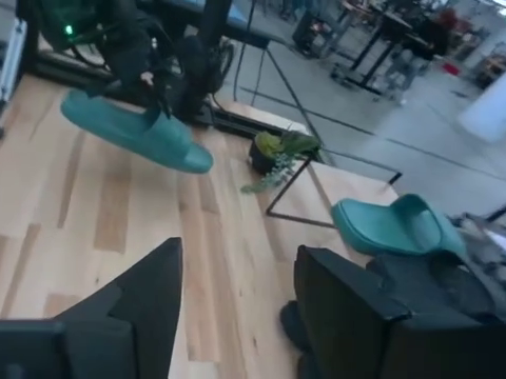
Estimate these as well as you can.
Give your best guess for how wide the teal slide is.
7.0 cm.
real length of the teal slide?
24.9 cm.
